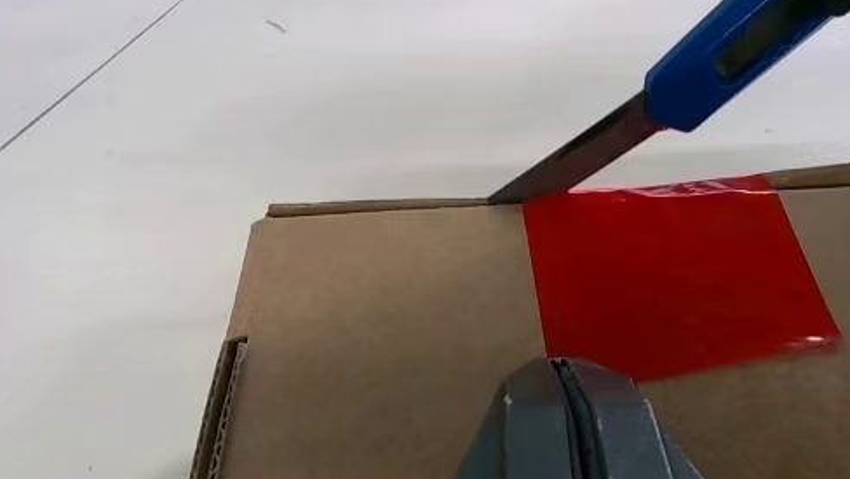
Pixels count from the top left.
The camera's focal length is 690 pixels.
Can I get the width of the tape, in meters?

0.048

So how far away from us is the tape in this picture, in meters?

0.120

